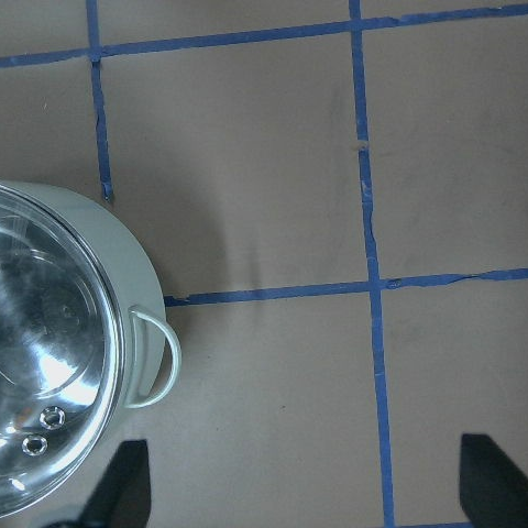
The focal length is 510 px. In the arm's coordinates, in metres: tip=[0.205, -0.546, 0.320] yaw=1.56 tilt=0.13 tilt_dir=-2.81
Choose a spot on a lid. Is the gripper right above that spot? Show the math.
Lid: at (7, 298)
Going straight down, the gripper lands at: (291, 327)
Gap right in the picture ≈ -0.254 m
Gap up in the picture ≈ 0.033 m
Picture right, in the arm's axes = (cos(yaw), sin(yaw)) = (cos(1.56), sin(1.56)) = (0.011, 1.000)
Picture up, in the arm's axes = (-sin(yaw), cos(yaw)) = (-1.000, 0.011)
Move = gap right × picture right + gap up × picture up = -0.254 × (0.011, 1.000) + 0.033 × (-1.000, 0.011) = (-0.036, -0.254) m
Goal = tip + move = (0.205, -0.546) + (-0.036, -0.254) = (0.169, -0.800) m
Distance to move = √((-0.036)² + (-0.254)²) = 0.257 m
Lined up (within 0.02 m)? 0.257 ≥ 0.02, so no
